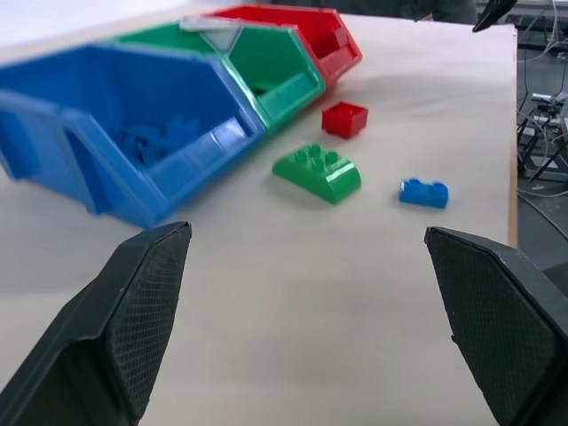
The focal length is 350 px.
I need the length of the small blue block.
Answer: Around 1.2 in
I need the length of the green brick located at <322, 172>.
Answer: Around 2.3 in
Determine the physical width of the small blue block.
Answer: Around 0.6 in
